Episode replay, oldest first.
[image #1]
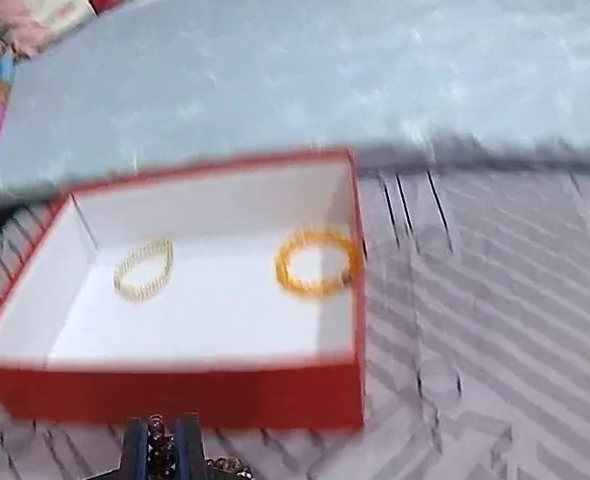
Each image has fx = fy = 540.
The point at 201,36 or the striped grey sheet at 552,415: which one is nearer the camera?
striped grey sheet at 552,415
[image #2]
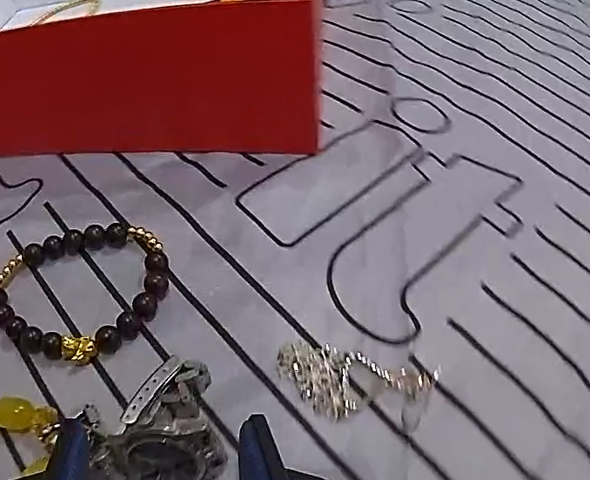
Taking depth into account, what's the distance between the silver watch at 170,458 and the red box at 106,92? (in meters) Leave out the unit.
0.135
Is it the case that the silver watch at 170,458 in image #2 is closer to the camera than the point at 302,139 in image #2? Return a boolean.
true
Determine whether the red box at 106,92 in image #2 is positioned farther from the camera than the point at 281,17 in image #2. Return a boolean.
true
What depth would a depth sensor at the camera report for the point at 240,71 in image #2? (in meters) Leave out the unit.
0.183
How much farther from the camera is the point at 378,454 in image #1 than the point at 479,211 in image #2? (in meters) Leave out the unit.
0.072
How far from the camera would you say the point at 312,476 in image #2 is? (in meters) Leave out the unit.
0.095
